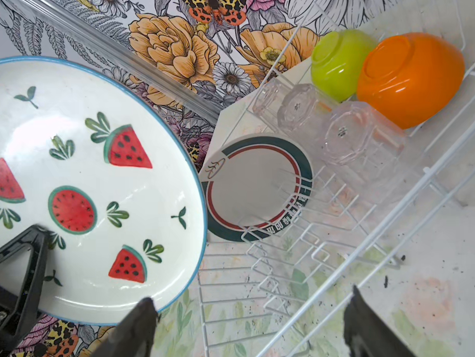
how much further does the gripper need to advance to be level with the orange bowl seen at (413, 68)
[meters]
0.222 m in the pointing direction.

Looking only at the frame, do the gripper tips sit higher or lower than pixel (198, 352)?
In the frame, the gripper tips appear higher than pixel (198, 352).

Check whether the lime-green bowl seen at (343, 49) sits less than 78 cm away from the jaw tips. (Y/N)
Y

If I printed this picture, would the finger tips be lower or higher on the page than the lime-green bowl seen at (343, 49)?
In the picture, the finger tips appear lower than the lime-green bowl seen at (343, 49).

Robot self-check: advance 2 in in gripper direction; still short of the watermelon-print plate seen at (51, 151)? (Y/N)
Y

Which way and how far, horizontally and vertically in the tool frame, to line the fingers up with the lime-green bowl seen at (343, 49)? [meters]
Move 0.140 m right and 0.055 m up.

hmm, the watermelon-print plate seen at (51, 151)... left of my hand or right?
From what I can see, left.

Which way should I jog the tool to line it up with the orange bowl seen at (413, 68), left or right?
Right, as far as I can tell.

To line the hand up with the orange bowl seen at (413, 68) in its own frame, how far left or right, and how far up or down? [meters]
Go 0.175 m right and 0.047 m up.

